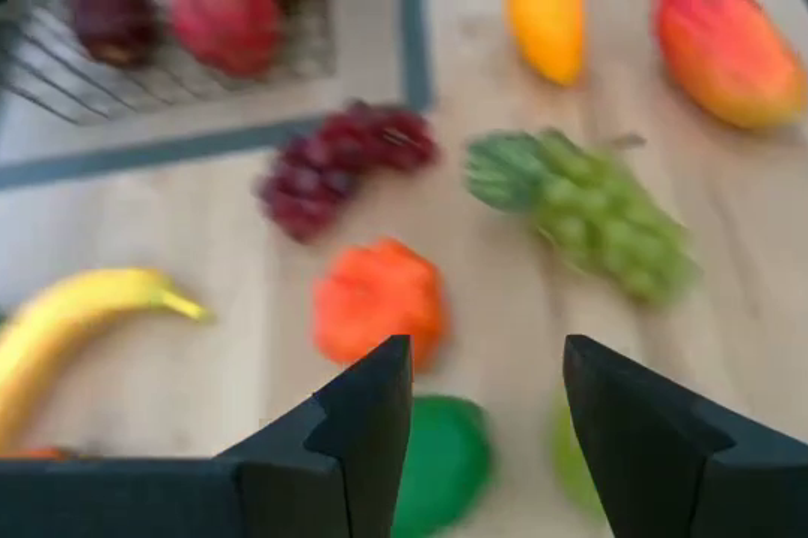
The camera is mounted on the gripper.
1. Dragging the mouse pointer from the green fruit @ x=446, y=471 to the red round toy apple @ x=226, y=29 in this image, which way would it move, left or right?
Left
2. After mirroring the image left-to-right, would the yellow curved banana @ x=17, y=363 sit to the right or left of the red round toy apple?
Right
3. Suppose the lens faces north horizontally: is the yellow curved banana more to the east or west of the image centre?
West
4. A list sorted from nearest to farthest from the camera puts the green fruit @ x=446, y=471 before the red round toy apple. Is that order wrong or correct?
Correct
